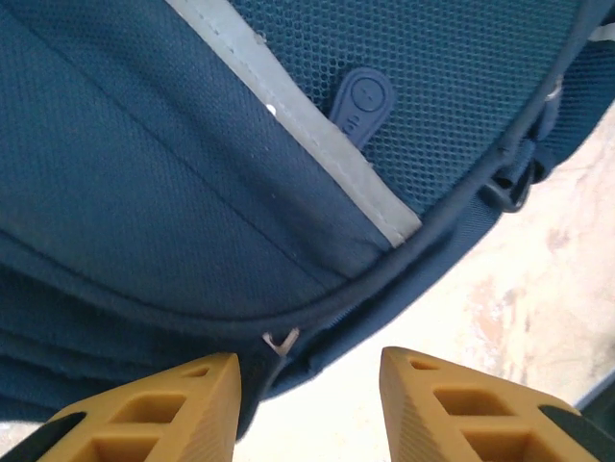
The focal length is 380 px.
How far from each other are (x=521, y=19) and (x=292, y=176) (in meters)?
0.077

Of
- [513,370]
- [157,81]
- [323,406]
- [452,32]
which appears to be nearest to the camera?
[157,81]

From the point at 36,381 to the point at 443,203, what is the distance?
0.106 metres

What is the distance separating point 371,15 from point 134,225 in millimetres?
67

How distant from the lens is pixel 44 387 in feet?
0.288

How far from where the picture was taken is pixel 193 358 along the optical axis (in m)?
0.093

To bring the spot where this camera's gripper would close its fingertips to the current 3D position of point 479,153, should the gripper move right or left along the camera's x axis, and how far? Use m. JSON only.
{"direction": "right", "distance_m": 0.043}

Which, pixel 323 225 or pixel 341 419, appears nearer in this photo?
pixel 323 225

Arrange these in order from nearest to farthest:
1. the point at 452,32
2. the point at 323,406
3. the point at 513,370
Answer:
the point at 452,32 → the point at 323,406 → the point at 513,370

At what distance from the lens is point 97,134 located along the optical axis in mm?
71

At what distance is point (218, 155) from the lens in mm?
75

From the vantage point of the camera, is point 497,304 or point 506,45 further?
point 497,304

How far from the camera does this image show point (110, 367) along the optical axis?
9.0cm

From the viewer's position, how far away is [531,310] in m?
0.247

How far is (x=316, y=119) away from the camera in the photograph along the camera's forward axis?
76mm

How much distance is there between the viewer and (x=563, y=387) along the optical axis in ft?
0.872

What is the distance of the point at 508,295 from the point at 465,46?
194 millimetres

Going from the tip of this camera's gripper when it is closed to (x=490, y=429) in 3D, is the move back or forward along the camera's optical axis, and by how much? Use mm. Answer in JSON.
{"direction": "back", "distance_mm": 35}

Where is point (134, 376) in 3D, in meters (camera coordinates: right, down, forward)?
(-0.042, 0.037, 0.092)

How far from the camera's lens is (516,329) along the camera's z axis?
243mm

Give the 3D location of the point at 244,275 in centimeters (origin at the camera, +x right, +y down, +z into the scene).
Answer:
(-1.3, 1.0, 8.4)

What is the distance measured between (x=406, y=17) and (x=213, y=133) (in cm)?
5.2

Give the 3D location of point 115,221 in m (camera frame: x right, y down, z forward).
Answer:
(-0.037, -0.001, 0.073)

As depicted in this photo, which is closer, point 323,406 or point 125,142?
point 125,142

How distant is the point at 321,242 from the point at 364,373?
0.140 m

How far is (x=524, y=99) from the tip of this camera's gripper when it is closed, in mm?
89

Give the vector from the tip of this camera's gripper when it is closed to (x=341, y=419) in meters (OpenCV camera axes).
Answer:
(0.019, 0.065, 0.101)
